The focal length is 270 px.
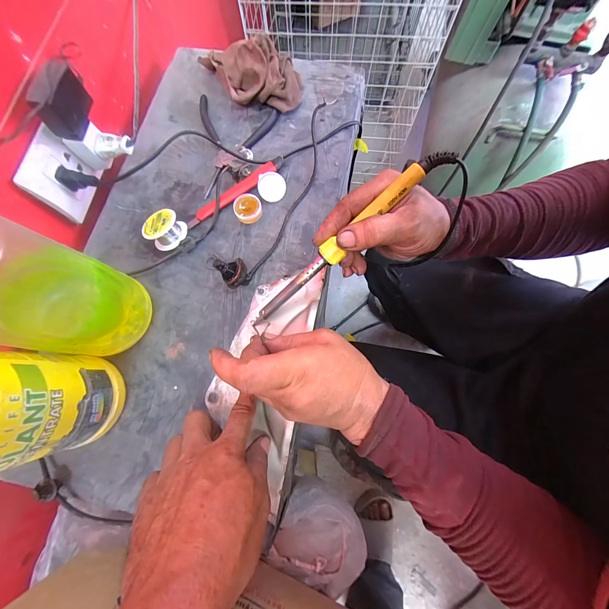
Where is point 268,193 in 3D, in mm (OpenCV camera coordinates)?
(-45, -139, 336)

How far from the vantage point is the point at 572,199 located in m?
0.278

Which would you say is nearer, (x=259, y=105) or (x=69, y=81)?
(x=69, y=81)

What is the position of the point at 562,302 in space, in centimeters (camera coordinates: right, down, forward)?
(35.2, -0.2, 36.6)

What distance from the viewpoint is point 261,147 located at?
1.192ft

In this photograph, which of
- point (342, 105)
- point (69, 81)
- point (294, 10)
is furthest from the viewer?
point (294, 10)

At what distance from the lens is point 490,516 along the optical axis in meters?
0.209

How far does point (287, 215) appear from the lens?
32.4 centimetres

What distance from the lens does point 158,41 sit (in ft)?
1.395

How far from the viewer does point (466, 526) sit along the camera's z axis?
21.1 centimetres

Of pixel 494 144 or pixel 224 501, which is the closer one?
pixel 224 501

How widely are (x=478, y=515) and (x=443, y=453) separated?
0.049 metres

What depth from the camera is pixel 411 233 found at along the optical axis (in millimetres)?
232

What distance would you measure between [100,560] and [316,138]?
54.4cm

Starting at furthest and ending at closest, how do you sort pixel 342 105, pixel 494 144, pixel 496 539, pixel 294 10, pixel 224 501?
pixel 294 10, pixel 494 144, pixel 342 105, pixel 496 539, pixel 224 501

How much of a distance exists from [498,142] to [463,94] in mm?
165

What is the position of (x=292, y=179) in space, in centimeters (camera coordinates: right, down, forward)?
(-1.5, -16.1, 34.6)

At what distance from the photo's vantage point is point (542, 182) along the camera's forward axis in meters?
0.299

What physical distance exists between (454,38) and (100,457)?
1.008 m

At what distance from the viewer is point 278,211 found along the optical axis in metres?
0.335

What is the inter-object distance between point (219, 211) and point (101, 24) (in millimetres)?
278

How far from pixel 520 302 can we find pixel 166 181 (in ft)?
1.690

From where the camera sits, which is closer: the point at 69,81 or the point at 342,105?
the point at 69,81
